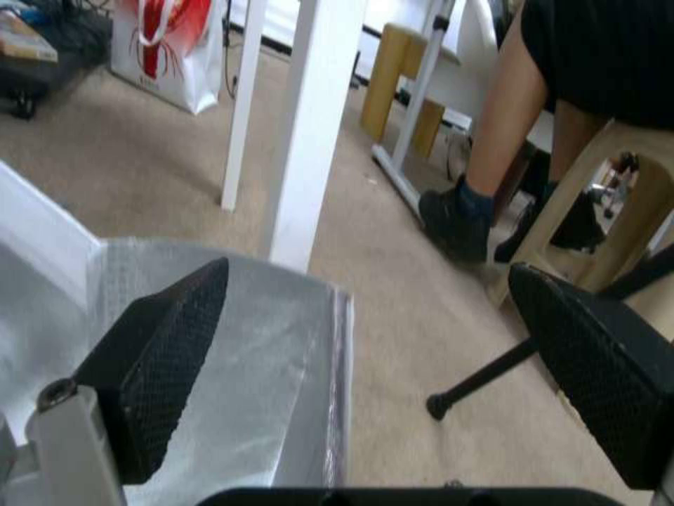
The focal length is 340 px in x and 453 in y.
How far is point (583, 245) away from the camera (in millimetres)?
931

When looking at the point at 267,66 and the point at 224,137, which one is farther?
the point at 267,66

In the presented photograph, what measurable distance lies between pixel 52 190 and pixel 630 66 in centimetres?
109.8

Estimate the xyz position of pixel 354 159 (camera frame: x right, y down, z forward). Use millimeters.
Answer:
(68, -295, 1374)

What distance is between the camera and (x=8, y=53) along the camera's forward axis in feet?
2.446

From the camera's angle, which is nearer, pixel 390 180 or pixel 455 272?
pixel 455 272

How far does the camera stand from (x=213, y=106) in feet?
4.099

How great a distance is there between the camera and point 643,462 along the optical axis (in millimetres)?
73

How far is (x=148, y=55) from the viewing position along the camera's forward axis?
1.059m

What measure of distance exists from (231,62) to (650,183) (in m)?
1.776

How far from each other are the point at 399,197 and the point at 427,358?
0.707 meters

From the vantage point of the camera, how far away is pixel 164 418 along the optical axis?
80mm

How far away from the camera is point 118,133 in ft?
2.829

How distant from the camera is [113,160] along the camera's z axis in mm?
766

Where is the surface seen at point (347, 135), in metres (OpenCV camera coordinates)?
(0.042, -0.423, 1.581)

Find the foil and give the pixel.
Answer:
(232, 351)

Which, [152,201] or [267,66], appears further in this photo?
[267,66]

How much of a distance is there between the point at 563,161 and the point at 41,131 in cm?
129.2
